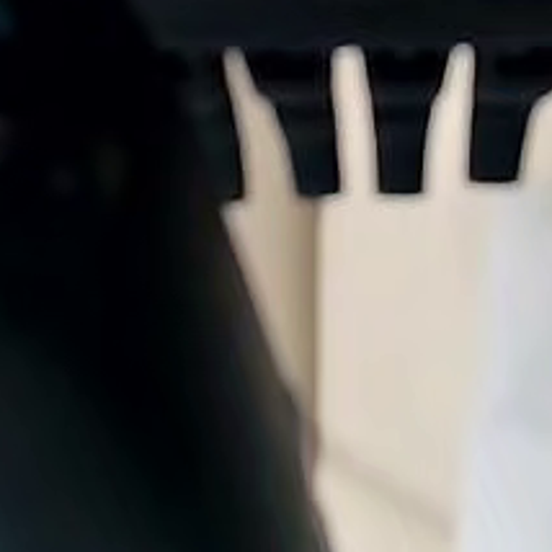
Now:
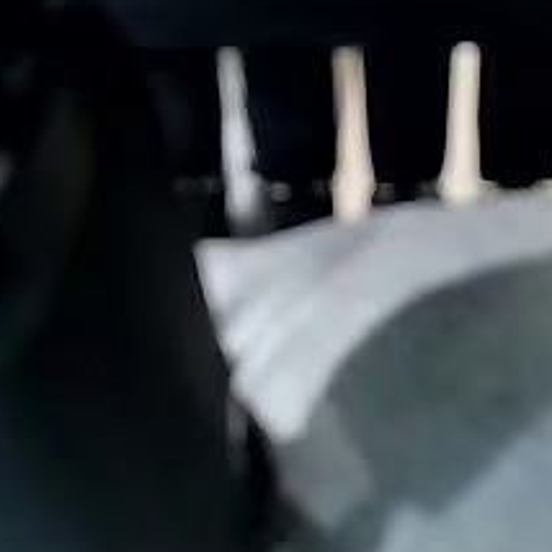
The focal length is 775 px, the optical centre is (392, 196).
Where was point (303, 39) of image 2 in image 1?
on the gripper
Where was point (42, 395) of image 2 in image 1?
on the gripper
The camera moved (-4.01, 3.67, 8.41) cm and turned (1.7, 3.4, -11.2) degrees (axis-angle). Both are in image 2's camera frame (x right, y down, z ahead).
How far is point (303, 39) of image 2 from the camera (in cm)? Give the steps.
In image 1: it moves with the camera, so can't triangulate
Depth ≈ 8.2 cm
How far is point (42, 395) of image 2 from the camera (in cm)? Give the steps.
In image 1: it moves with the camera, so can't triangulate
Depth ≈ 5.5 cm
